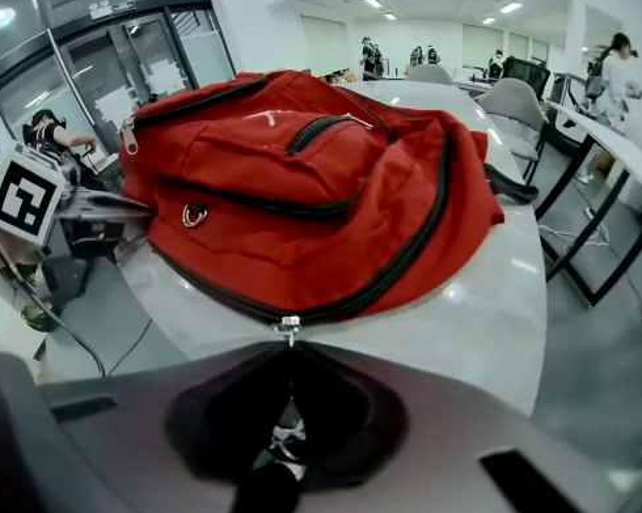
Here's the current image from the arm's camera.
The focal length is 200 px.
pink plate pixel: Not in the image
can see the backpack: YES
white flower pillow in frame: NO
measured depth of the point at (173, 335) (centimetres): 12.2
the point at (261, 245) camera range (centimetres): 14.5
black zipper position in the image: (417, 238)
